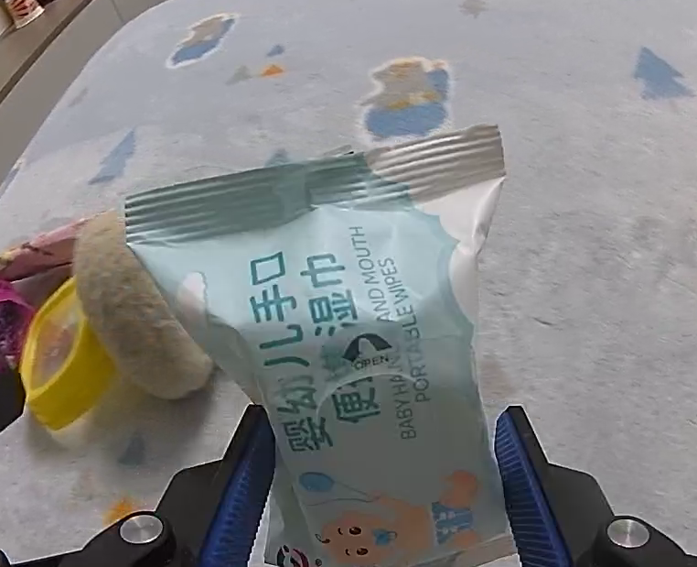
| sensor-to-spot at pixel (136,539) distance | 7 cm. |
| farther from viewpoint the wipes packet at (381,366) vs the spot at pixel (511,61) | The spot at pixel (511,61). |
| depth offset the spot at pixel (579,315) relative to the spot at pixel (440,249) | 11 cm. |
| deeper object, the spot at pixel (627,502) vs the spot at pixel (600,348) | The spot at pixel (600,348). |
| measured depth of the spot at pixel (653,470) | 16 cm. |
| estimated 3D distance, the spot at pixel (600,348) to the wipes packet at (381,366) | 13 cm. |
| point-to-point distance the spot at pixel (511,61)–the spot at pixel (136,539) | 32 cm. |
